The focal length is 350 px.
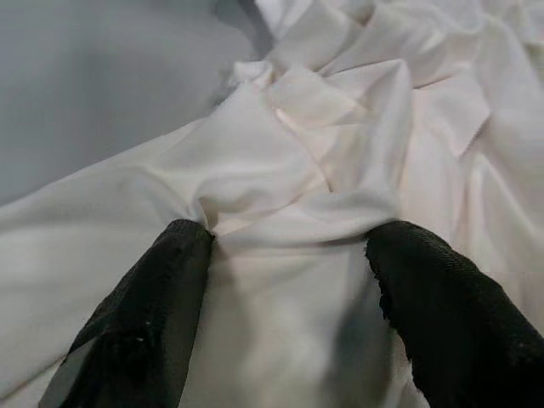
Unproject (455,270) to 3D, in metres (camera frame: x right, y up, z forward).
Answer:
(0.038, -0.015, 0.071)

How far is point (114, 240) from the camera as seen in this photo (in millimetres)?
99

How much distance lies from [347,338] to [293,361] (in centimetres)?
1.6

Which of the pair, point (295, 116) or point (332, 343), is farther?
point (295, 116)

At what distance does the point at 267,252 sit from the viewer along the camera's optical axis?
0.331 ft

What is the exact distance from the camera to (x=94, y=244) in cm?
9.7

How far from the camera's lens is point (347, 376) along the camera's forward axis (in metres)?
0.090

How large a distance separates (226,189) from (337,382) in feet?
0.206

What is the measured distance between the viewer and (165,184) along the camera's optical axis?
0.355ft

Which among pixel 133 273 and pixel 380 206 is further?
pixel 380 206

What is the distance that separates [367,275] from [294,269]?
21mm

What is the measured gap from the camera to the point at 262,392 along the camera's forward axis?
8.7 cm

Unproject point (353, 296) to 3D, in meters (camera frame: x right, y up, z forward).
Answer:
(0.023, -0.027, 0.098)

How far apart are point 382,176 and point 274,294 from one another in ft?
0.158

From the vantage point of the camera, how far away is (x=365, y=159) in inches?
4.44

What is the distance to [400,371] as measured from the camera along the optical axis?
0.091m

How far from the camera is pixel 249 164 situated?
0.369 ft

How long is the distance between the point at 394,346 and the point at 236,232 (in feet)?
0.179

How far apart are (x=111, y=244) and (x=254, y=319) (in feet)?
0.151

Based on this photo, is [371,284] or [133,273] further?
[371,284]

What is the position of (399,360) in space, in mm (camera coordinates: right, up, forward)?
(34, -43, 92)
